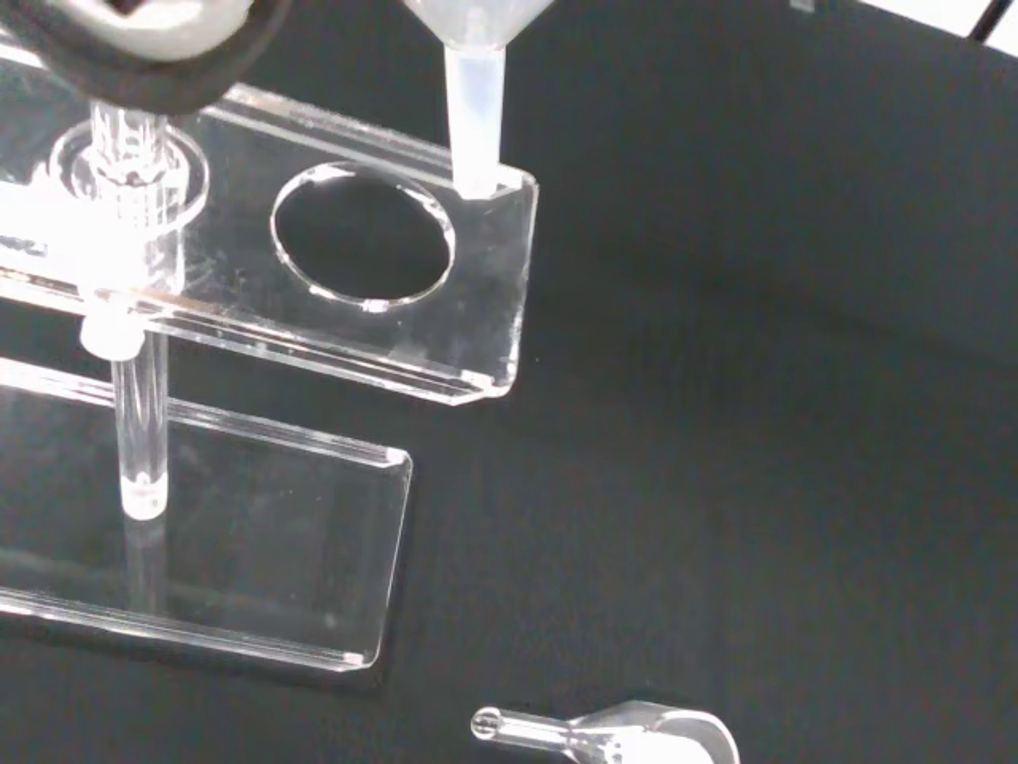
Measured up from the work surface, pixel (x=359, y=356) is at 185 mm.
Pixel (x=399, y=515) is 0 mm above the work surface.
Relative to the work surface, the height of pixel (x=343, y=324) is 187 mm.
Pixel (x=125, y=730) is 0 mm above the work surface.
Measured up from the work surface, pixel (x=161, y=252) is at 186 mm.
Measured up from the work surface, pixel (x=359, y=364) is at 184 mm.
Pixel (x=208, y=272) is 186 mm above the work surface.
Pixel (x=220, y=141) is 190 mm above the work surface.
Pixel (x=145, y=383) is 103 mm above the work surface.
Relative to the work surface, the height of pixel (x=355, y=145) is 190 mm.
